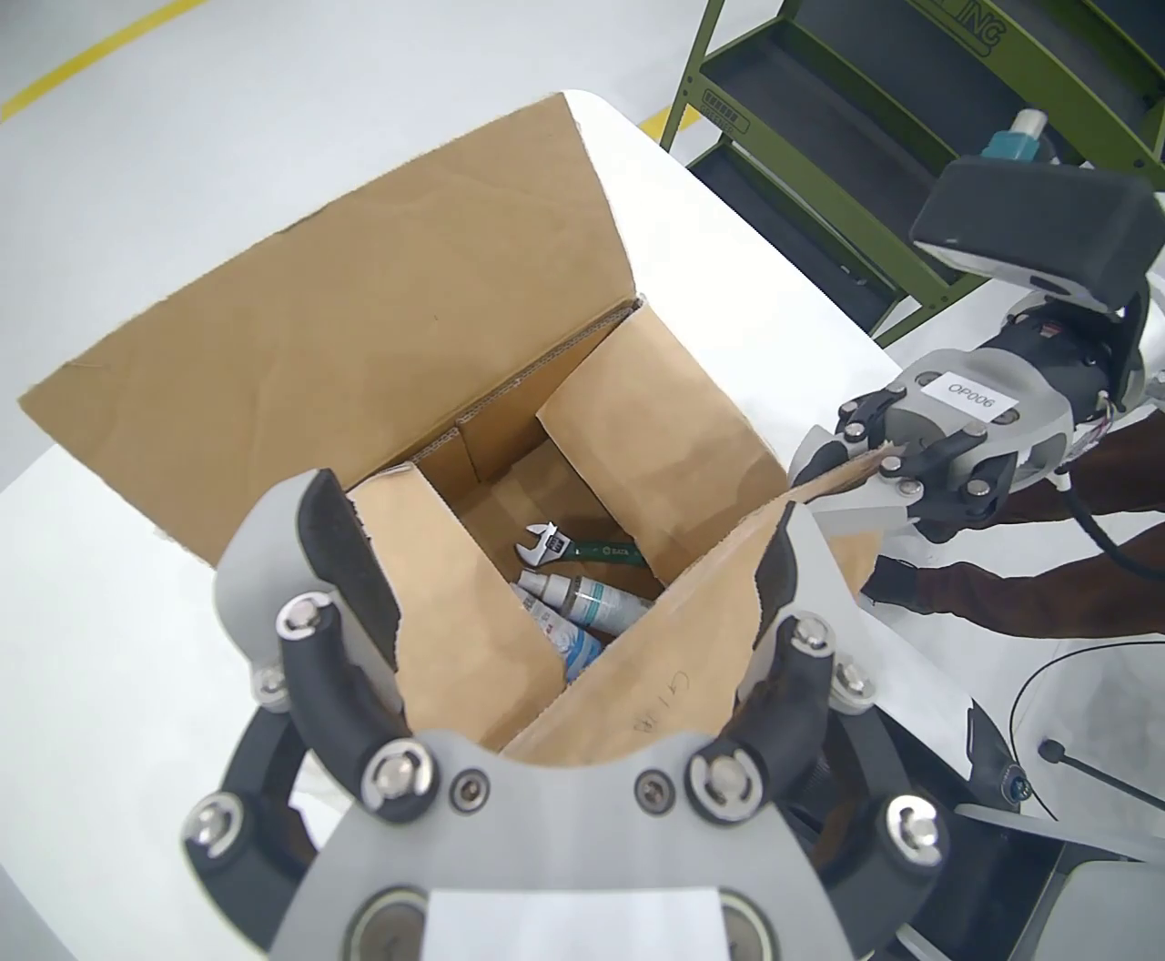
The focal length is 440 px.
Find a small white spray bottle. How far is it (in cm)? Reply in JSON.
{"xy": [596, 605], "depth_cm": 35.2}
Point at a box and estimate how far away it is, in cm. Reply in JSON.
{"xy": [450, 338], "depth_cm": 23.9}
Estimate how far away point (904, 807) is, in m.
0.063
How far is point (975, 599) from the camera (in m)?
0.875
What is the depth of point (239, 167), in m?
1.125
